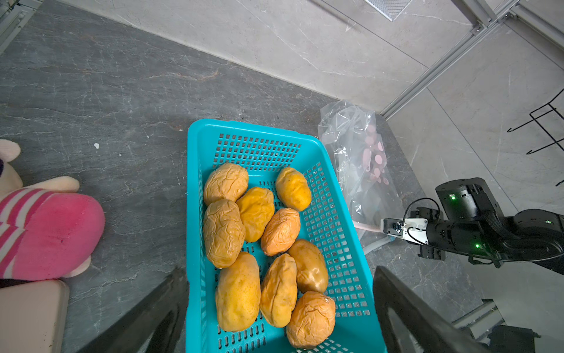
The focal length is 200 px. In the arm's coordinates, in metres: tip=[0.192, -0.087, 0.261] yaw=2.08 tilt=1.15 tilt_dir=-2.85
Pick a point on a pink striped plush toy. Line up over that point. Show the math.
Pink striped plush toy: pixel (51, 219)
Spot straight below the gripper: (202, 307)
Offset right in the picture ~ -0.177 m
Offset up in the picture ~ 0.065 m
Picture right, in the arm's axes = (cos(yaw), sin(yaw)) = (cos(2.08), sin(2.08)) = (-0.487, 0.873)
Picture up, in the arm's axes = (-sin(yaw), cos(yaw)) = (-0.873, -0.487)
Move = offset right * picture right + offset up * picture up = -0.177 * (-0.487, 0.873) + 0.065 * (-0.873, -0.487) = (0.029, -0.186) m
Target = tip + move = (0.192, -0.087) + (0.029, -0.186) = (0.221, -0.273) m
Length of the move = sqrt(0.029**2 + (-0.186)**2) = 0.188 m
Lined up to begin with (within 0.02 m)? 0.188 >= 0.02, so no
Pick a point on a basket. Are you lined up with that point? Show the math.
Basket: pixel (263, 148)
Spot straight below the gripper: (202, 307)
Offset right in the picture ~ 0.049 m
Offset up in the picture ~ 0.240 m
Picture right, in the arm's axes = (cos(yaw), sin(yaw)) = (cos(2.08), sin(2.08)) = (-0.487, 0.873)
Picture up, in the arm's axes = (-sin(yaw), cos(yaw)) = (-0.873, -0.487)
Move = offset right * picture right + offset up * picture up = 0.049 * (-0.487, 0.873) + 0.240 * (-0.873, -0.487) = (-0.233, -0.074) m
Target = tip + move = (0.192, -0.087) + (-0.233, -0.074) = (-0.041, -0.161) m
Length of the move = sqrt((-0.233)**2 + (-0.074)**2) = 0.244 m
Lined up (within 0.02 m)? 0.244 >= 0.02, so no
